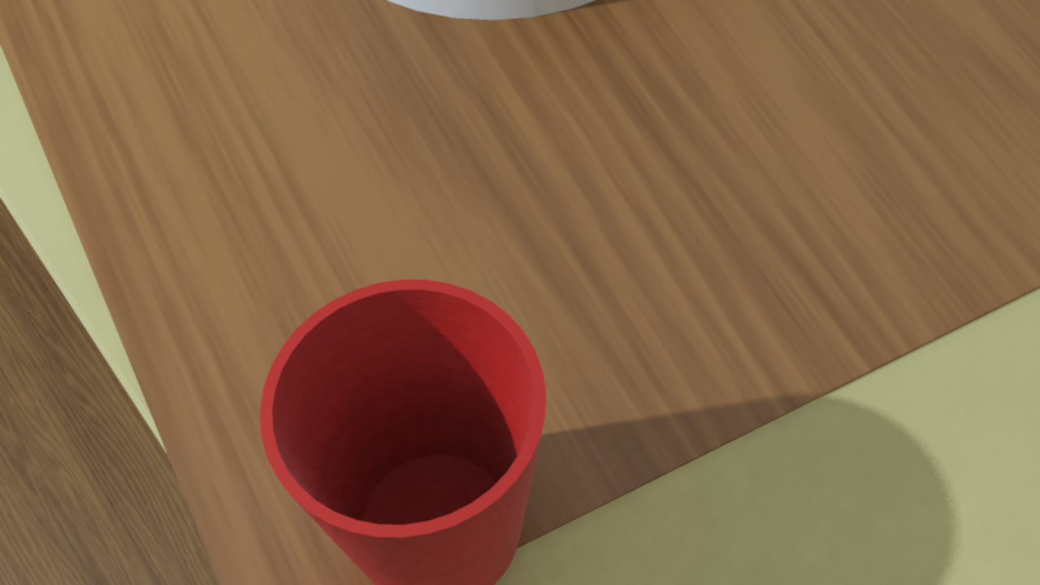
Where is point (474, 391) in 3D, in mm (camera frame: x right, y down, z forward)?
(-12, 27, 378)

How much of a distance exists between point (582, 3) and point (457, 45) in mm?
48

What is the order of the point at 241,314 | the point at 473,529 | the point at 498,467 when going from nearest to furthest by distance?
the point at 473,529, the point at 498,467, the point at 241,314

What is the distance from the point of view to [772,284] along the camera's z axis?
0.439 metres

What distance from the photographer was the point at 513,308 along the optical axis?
0.440m

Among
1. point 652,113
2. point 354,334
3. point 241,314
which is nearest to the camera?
point 354,334

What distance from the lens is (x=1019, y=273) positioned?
1.433ft

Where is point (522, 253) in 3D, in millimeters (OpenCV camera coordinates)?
(1, -12, 450)

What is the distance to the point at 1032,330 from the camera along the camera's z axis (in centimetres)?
42.7

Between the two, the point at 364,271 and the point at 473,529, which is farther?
the point at 364,271

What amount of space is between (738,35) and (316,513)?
255 millimetres

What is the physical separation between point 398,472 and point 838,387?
13.4cm

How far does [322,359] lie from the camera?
35.5 cm

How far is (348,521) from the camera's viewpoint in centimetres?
31.9

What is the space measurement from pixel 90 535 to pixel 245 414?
0.957 metres

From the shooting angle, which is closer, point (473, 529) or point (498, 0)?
point (473, 529)

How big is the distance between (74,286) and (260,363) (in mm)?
71

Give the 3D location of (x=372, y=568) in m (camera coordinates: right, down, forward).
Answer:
(-0.037, 0.070, 0.355)

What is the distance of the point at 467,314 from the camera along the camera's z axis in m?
0.352

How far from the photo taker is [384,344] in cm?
36.6

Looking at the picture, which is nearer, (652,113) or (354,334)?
(354,334)

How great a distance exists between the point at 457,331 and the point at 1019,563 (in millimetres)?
171

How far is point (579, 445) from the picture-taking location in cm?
41.4
